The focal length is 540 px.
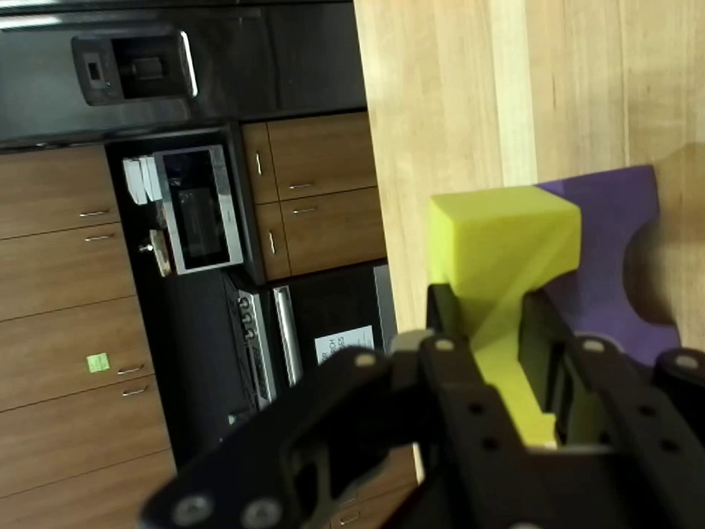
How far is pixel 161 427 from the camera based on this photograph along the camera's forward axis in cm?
274.4

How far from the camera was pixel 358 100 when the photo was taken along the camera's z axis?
7.752 feet

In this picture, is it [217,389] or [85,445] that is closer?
[85,445]

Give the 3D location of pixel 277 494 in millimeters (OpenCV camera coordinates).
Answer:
(-11, 35, 84)

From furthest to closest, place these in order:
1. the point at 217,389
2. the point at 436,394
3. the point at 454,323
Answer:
the point at 217,389 > the point at 454,323 > the point at 436,394

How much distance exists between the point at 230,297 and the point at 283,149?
0.825 meters

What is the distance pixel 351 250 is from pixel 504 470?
2.502m

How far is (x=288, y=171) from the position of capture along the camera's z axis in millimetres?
2410

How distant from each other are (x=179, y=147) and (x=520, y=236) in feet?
8.516

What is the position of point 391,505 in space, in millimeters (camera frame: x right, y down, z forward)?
(215, 1328, 2956)

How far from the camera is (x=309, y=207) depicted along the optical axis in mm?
2473

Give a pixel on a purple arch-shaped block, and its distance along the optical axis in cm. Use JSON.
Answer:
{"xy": [605, 256], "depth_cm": 17.2}

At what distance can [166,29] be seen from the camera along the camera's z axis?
2.040 m

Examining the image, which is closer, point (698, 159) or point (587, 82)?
point (698, 159)

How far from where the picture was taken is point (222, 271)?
2.824m

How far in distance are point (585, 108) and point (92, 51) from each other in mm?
2109

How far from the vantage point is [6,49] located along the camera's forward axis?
193.5 cm

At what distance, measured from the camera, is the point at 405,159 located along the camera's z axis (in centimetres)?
37.7

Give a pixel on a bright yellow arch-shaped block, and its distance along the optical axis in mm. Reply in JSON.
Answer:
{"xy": [510, 231], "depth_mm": 151}
